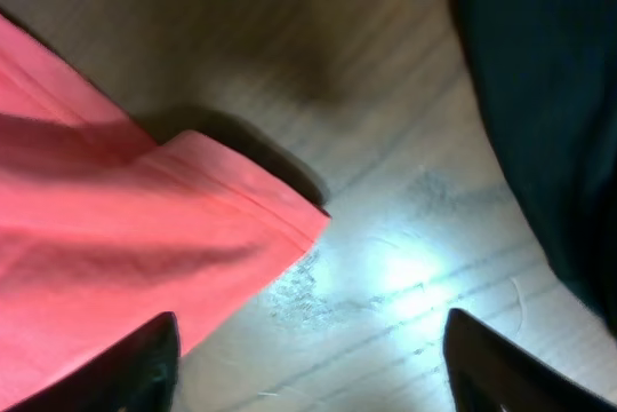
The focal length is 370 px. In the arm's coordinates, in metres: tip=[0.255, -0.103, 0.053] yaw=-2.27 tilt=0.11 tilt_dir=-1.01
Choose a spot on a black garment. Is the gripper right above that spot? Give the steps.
Black garment: at (571, 58)
Spot straight below the gripper: (304, 237)
Error right in the image ≈ 0.086 m
Error up in the image ≈ 0.070 m
Image right, in the arm's axes = (cos(yaw), sin(yaw)) = (cos(-2.27), sin(-2.27)) = (-0.644, -0.765)
Image up, in the arm's axes = (-sin(yaw), cos(yaw)) = (0.765, -0.644)
Move = error right * image right + error up * image up = 0.086 * (-0.644, -0.765) + 0.070 * (0.765, -0.644) = (-0.002, -0.111) m
Target = tip + move = (0.255, -0.103) + (-0.002, -0.111) = (0.253, -0.214) m
Length of the move = sqrt((-0.002)^2 + (-0.111)^2) = 0.111 m
Lined up (within 0.02 m)? 0.111 >= 0.02, so no
